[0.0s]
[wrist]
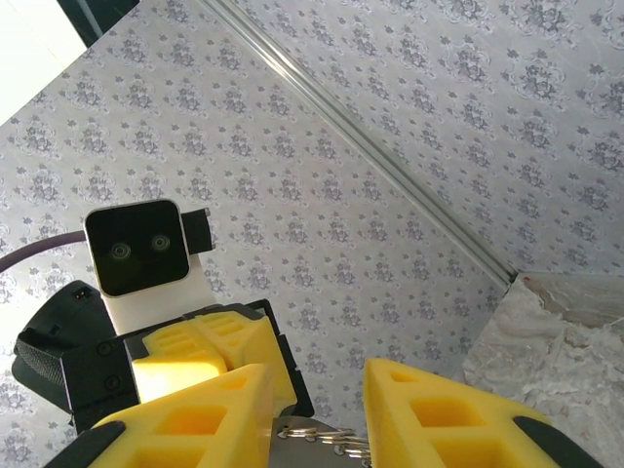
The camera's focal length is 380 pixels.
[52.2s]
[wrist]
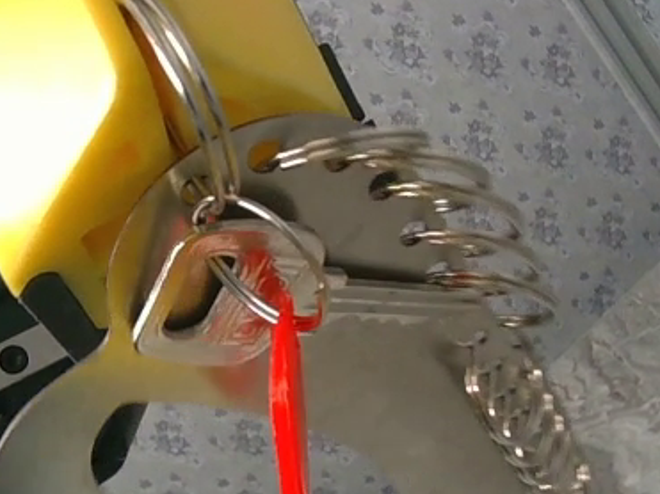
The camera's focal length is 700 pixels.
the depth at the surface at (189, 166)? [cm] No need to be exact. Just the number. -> 8
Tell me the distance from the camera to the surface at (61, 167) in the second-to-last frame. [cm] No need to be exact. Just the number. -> 66
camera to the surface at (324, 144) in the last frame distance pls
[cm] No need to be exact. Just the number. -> 8
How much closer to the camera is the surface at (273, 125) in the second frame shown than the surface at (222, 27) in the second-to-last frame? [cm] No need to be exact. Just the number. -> 67
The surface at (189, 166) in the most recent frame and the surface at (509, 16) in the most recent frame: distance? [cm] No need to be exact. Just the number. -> 73
